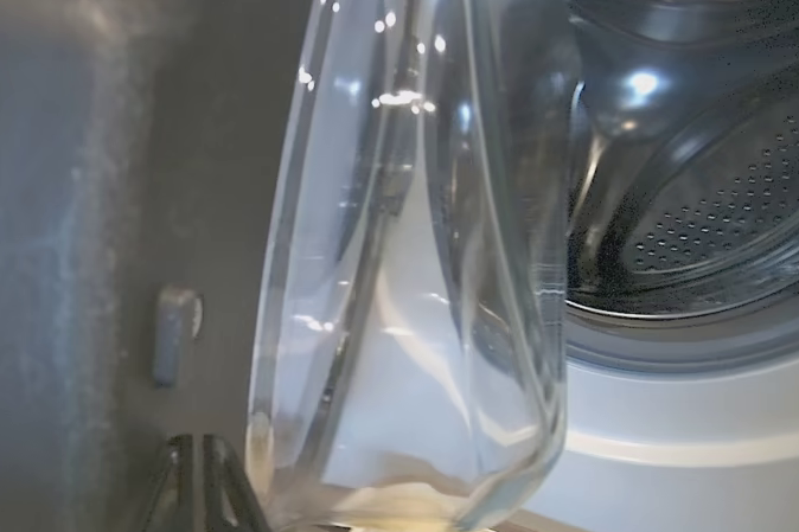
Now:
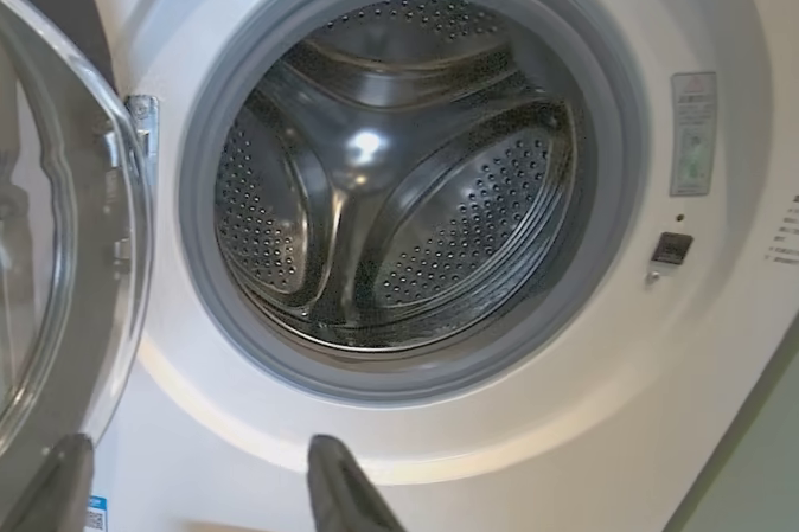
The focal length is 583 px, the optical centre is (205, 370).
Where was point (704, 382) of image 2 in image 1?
out of view
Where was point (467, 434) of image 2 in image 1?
[728, 421]
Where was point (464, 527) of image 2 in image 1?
[703, 523]
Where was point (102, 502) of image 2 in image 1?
hidden
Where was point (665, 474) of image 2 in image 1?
out of view
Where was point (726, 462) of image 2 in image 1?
out of view
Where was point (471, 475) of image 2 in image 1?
[725, 467]
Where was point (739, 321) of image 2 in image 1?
out of view
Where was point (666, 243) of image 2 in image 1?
out of view
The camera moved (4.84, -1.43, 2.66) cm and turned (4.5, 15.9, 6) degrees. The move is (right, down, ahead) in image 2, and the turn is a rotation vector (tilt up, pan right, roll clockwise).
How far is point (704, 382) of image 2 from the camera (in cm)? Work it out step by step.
Match in image 1: out of view, so can't triangulate
Depth by eye ≈ 42.9 cm
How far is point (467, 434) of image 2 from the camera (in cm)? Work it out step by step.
Match in image 1: (728, 421)
Lens distortion: too large to triangulate
Depth by eye ≈ 51.1 cm
